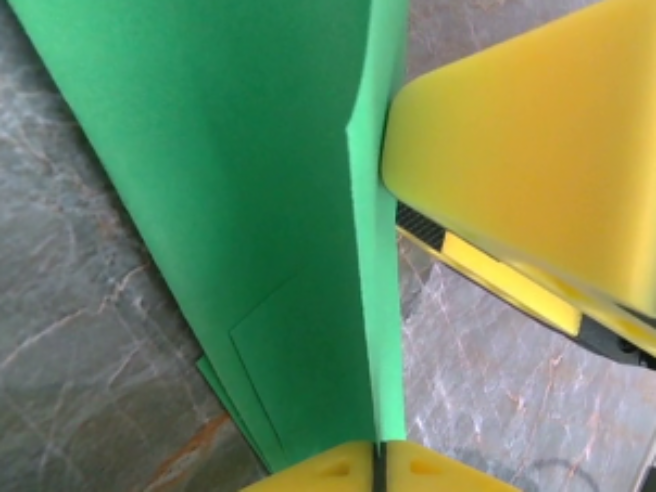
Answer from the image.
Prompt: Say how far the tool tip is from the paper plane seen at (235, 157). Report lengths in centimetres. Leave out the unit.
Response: 5.9

